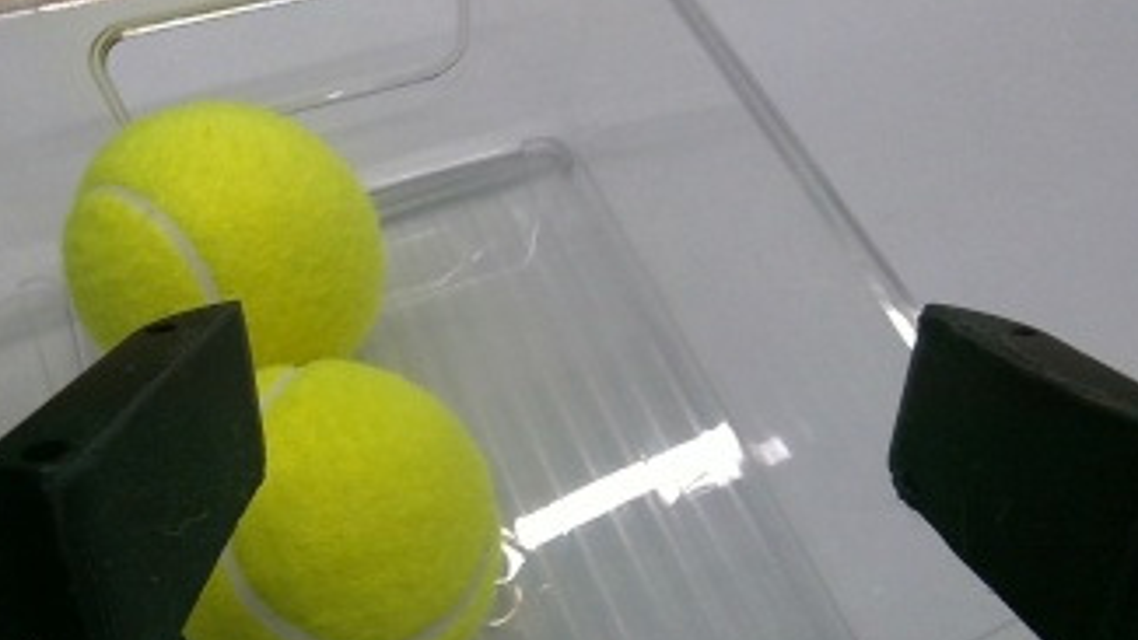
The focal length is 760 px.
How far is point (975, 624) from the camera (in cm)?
18.4
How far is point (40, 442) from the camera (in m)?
0.066
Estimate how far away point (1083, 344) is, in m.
0.223
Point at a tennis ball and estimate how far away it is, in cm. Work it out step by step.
Pixel: (222, 211)
Opposite edges: (70, 211), (383, 251)
Span in pixels = √((383 − 70)² + (251 − 211)²) = 316 px
True span ≈ 6.1 cm
Depth = focal length × true span / span in pixels = 760 × 6.1 / 316 = 14.7 cm
